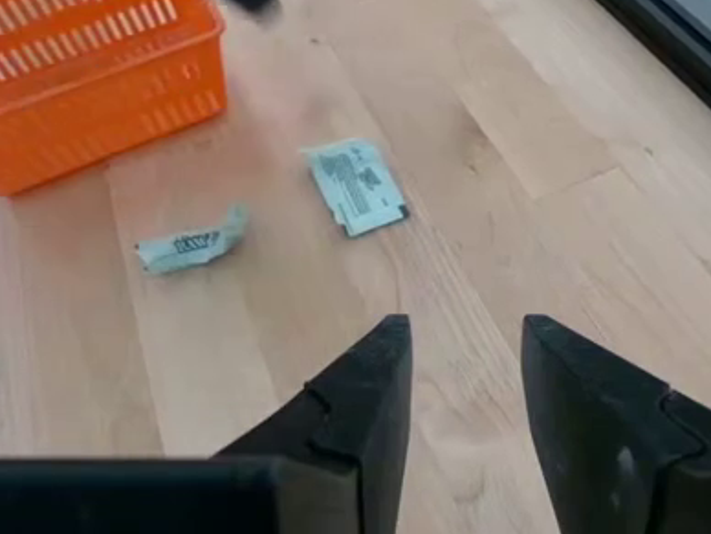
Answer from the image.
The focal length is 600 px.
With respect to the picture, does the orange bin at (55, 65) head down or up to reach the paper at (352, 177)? Down
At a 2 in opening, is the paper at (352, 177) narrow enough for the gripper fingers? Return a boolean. True
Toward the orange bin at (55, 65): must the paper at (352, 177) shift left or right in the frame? Left
